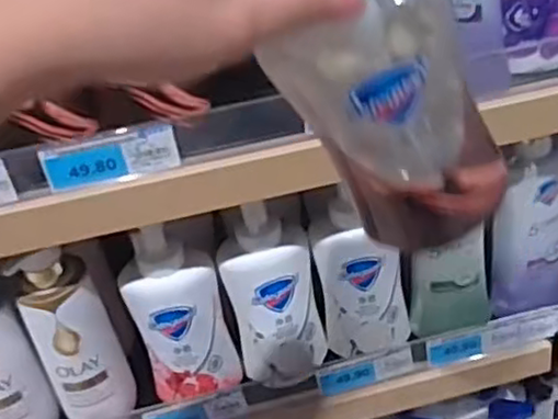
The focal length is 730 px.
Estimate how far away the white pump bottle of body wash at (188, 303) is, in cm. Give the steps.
Edge pixels: (152, 225), (200, 399)
Actual size ≈ 17.4 cm
Size in the image = √((200 − 152)² + (399 − 225)²) = 180 px
Depth = focal length × actual size / size in the image = 730 × 17.4 / 180 = 70.6 cm
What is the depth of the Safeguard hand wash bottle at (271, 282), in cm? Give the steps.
Edge pixels: (250, 203), (287, 386)
Actual size ≈ 18.2 cm
Size in the image = √((287 − 250)² + (386 − 203)²) = 187 px
Depth = focal length × actual size / size in the image = 730 × 18.2 / 187 = 71.0 cm
